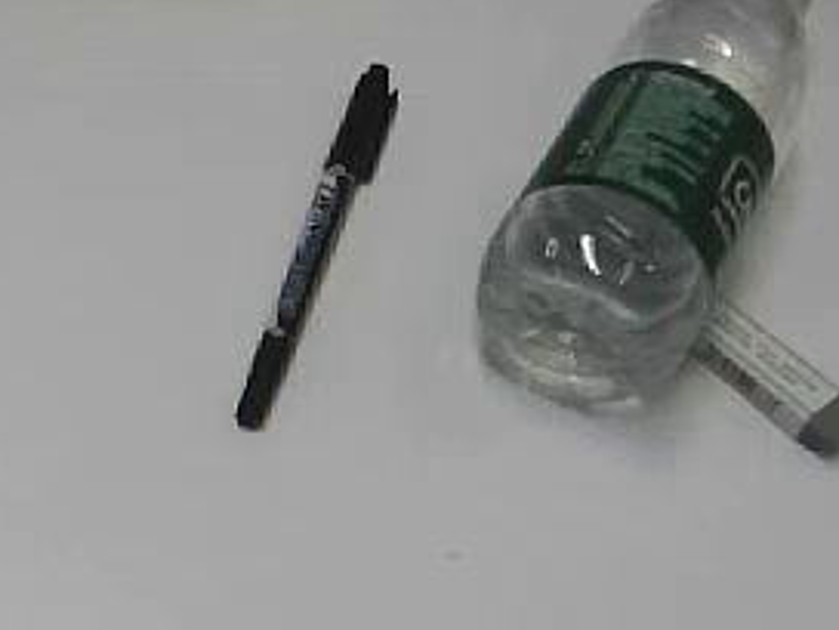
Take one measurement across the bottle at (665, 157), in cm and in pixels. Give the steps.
True size ~ 5.5 cm
Opposite edges: (574, 112), (756, 203)
Apparent size = sqrt((756 - 574)**2 + (203 - 112)**2) = 203 px
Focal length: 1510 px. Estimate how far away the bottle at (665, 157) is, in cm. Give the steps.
Depth = focal length * true size / apparent size = 1510 * 5.5 / 203 = 40.9 cm
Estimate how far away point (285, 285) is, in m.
0.434
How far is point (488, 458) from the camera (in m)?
0.412
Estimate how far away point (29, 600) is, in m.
0.385
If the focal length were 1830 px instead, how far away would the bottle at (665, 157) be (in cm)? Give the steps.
Depth = focal length * true size / apparent size = 1830 * 5.5 / 203 = 49.6 cm
